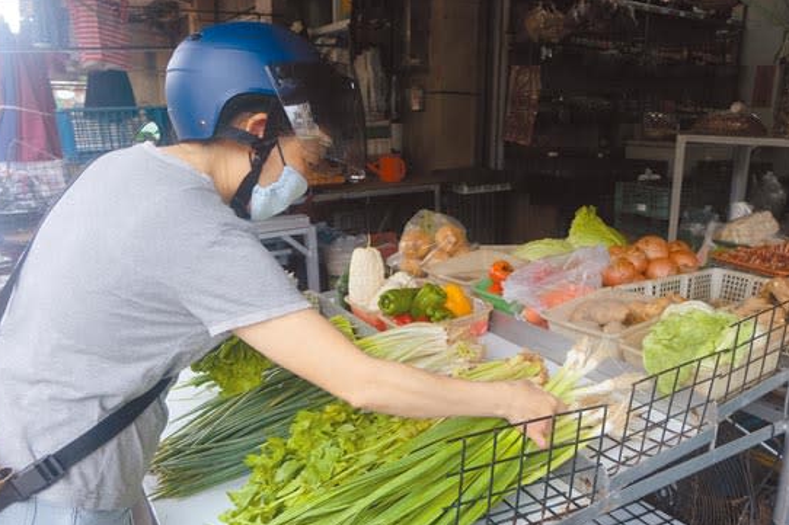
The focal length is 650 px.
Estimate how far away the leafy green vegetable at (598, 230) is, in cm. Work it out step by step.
Endpoints: (566, 239), (625, 239)
Physical size: about 31.8 cm
Size in pixels = 625 - 566 = 59 px
Depth = focal length * physical size / size in pixels = 650 * 31.8 / 59 = 350.3 cm
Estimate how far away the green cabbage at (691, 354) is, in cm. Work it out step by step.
Endpoints: (641, 348), (750, 348)
Physical size: about 31.9 cm
Size in pixels = 750 - 641 = 109 px
Depth = focal length * physical size / size in pixels = 650 * 31.9 / 109 = 190.2 cm
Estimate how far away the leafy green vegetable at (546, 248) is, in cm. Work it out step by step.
Endpoints: (513, 255), (569, 242)
Physical size: about 29.3 cm
Size in pixels = sqrt((569 - 513)^2 + (255 - 242)^2) = 57 px
Depth = focal length * physical size / size in pixels = 650 * 29.3 / 57 = 334.1 cm
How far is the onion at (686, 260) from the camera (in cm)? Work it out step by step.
Endpoints: (670, 259), (698, 259)
Physical size: about 12.9 cm
Size in pixels = 698 - 670 = 28 px
Depth = focal length * physical size / size in pixels = 650 * 12.9 / 28 = 299.5 cm
